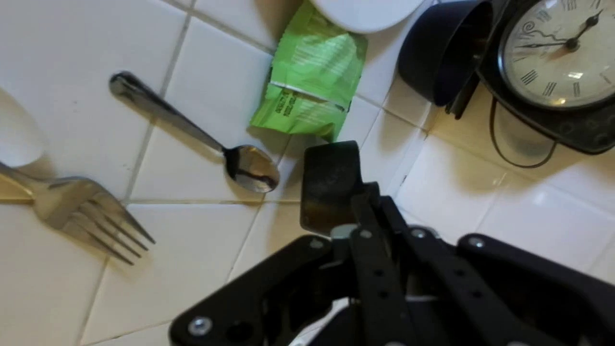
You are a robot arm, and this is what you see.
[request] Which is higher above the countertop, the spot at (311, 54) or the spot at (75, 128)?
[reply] the spot at (311, 54)
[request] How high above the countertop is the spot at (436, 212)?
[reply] 6.2 centimeters
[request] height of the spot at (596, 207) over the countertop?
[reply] 20.1 centimeters
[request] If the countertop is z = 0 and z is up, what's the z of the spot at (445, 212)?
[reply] 7.2 centimeters
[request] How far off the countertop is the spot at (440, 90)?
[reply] 4.0 centimeters
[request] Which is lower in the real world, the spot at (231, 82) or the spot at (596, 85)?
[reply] the spot at (231, 82)
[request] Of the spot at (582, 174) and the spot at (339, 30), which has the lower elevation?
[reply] the spot at (339, 30)
